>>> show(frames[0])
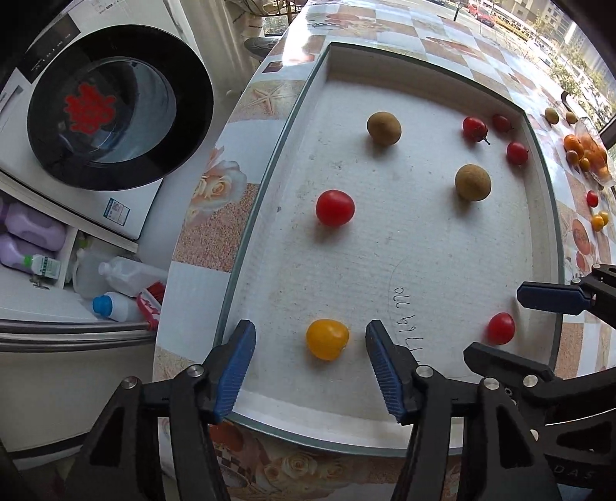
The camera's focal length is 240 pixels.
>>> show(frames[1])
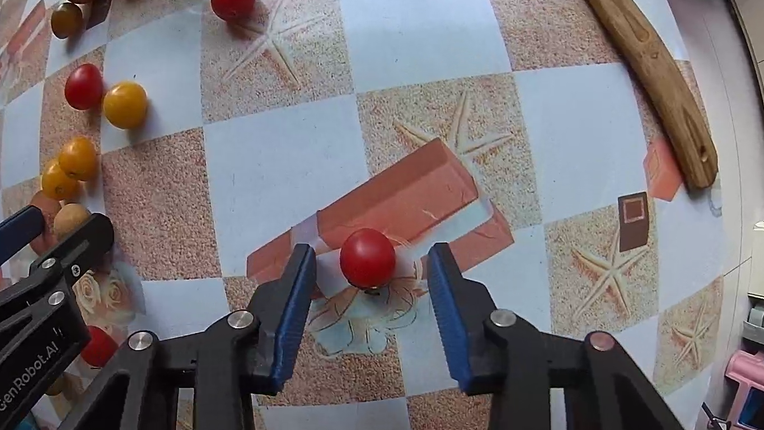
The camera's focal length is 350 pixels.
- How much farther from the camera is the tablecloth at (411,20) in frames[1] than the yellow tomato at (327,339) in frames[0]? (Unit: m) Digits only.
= 0.023
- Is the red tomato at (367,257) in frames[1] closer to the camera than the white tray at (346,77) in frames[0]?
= Yep
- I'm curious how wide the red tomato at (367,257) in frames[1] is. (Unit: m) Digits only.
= 0.021
